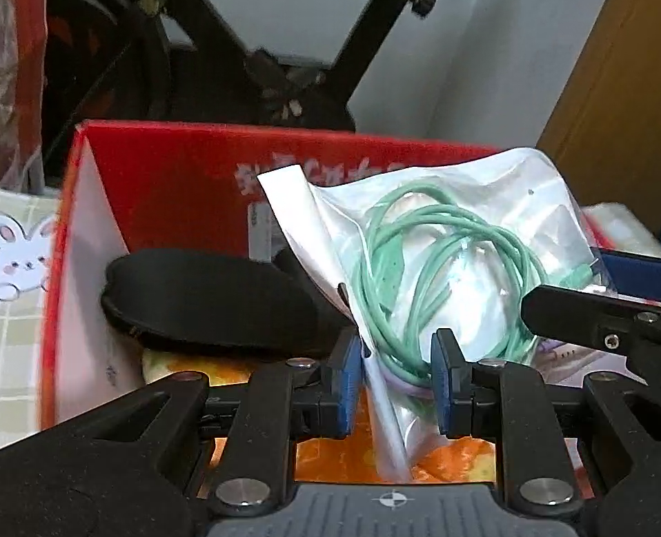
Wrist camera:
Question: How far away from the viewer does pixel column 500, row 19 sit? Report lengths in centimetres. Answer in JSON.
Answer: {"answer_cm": 98.6}

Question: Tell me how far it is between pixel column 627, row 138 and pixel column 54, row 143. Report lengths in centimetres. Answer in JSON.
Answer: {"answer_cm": 109.2}

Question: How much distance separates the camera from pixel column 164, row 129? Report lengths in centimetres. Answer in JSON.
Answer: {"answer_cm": 26.5}

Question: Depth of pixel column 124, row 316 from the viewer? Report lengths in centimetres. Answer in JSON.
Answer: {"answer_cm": 22.6}

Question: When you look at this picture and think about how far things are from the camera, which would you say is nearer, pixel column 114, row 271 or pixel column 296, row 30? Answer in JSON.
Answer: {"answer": "pixel column 114, row 271"}

